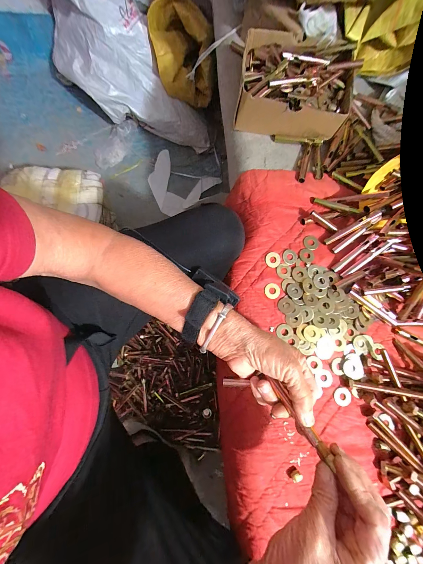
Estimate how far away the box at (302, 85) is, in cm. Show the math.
Opposite edges: (240, 80), (352, 97)
Physical size ≈ 20.0 cm
Apparent size = √((352 - 240)² + (97 - 80)²) = 113 px
Focal length ≈ 230 px
Depth = focal length · physical size / apparent size = 230 · 20.0 / 113 = 40.7 cm
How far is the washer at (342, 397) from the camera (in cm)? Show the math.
Opposite edges: (342, 387), (342, 407)
Physical size ≈ 2.9 cm
Apparent size = 407 - 387 = 20 px
Depth = focal length · physical size / apparent size = 230 · 2.9 / 20 = 33.4 cm
